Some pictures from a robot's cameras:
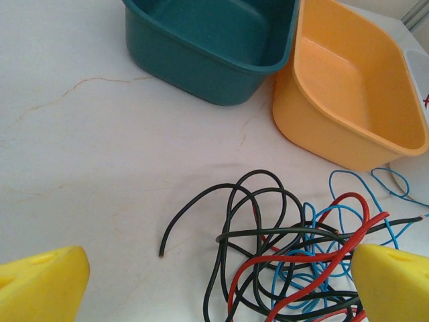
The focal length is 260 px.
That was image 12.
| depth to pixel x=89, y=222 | 17.9 centimeters |
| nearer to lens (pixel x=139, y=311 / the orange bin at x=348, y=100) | pixel x=139, y=311 |
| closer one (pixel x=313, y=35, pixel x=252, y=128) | pixel x=252, y=128 |
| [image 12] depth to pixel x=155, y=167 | 21.7 centimeters |
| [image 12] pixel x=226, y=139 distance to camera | 25.8 centimeters |
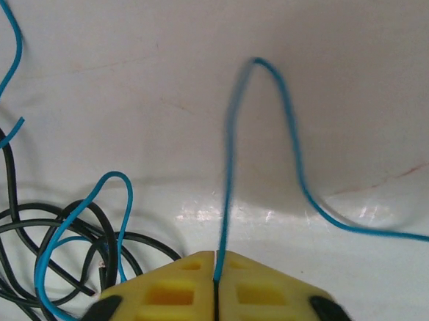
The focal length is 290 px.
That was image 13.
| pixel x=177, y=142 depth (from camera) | 10.7 centimeters |
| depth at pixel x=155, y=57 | 9.9 centimeters |
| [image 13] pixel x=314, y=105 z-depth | 9.0 centimeters |
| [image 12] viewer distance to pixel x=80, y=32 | 26.0 centimeters |
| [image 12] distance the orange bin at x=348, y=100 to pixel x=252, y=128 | 18.0 centimeters |
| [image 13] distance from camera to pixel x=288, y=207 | 10.4 centimeters |
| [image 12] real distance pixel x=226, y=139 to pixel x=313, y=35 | 26.0 centimeters |
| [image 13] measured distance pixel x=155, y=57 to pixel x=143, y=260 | 9.0 centimeters |
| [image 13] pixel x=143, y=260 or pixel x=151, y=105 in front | pixel x=151, y=105 |
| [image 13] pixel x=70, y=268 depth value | 15.0 centimeters |
